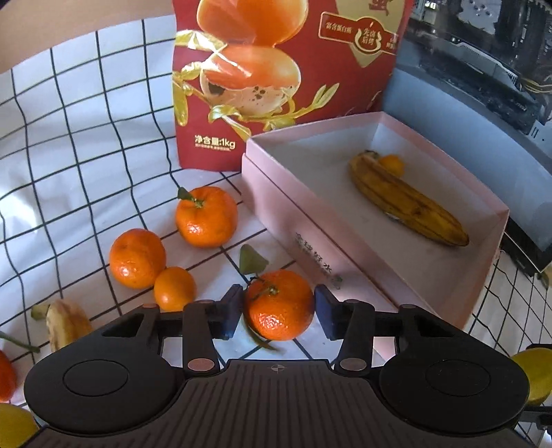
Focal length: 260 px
which one closer to camera, the pink box located at (x=311, y=238) or the small orange located at (x=392, y=164)? Answer: pink box
Check whether the distance from the camera to the checked tabletop located at (x=86, y=165) exceeds 100 mm. Yes or no? Answer: Yes.
please estimate depth for the browned banana located at (x=407, y=200)
In mm, please. Answer: 224
Note to self: check how much farther the spot at pixel (x=269, y=311) is from the camera than the spot at pixel (x=465, y=350). In mm, please. Answer: 71
